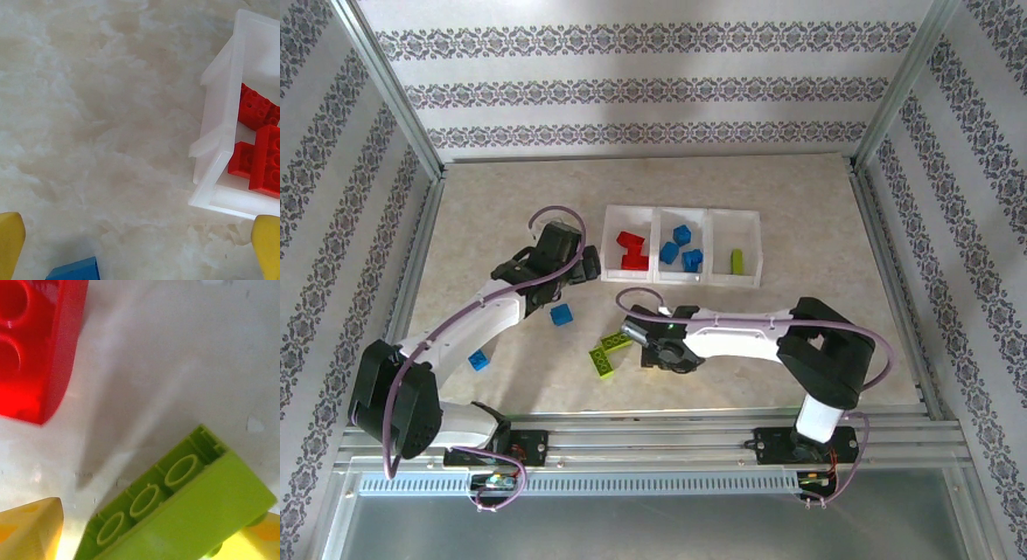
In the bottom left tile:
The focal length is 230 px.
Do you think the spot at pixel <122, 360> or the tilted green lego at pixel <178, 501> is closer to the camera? The tilted green lego at pixel <178, 501>
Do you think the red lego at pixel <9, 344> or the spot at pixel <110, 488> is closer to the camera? The red lego at pixel <9, 344>
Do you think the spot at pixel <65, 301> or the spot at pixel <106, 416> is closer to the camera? The spot at pixel <65, 301>
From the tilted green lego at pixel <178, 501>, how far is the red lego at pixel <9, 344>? Approximately 6.3 cm
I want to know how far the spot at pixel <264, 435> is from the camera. Approximately 8.8 cm
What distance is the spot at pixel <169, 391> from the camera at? Approximately 8.5 cm
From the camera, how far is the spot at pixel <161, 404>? Approximately 8.6 cm
